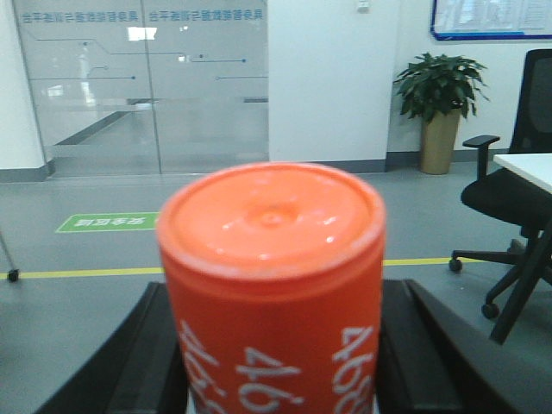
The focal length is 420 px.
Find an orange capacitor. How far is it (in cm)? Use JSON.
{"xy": [272, 246], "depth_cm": 7.6}
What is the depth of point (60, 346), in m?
1.615
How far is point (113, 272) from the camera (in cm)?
211.4
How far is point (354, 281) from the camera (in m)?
0.073
